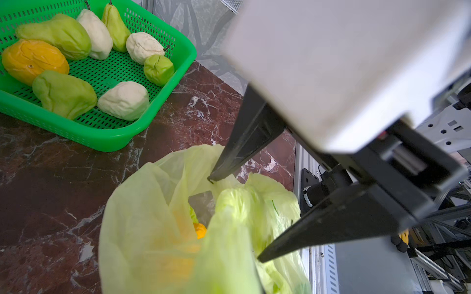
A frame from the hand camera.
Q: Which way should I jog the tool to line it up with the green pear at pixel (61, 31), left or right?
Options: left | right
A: left
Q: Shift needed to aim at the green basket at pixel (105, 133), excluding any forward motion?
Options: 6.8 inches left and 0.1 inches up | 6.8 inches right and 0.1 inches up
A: 6.8 inches left and 0.1 inches up
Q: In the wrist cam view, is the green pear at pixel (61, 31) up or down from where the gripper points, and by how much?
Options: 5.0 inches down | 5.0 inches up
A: 5.0 inches up
